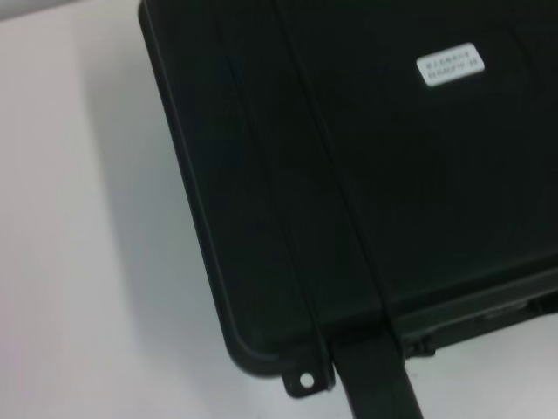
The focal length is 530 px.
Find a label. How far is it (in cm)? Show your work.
Location: (456, 63)
Edges: (420, 74), (478, 56)
Span in pixels = √((478 - 420)² + (74 - 56)²) = 61 px
Real span ≈ 2.8 cm
Depth = focal length · real span / span in pixels = 530 · 2.8 / 61 = 24.3 cm
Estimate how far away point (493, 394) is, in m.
0.298
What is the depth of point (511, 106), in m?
0.240
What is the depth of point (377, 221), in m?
0.225
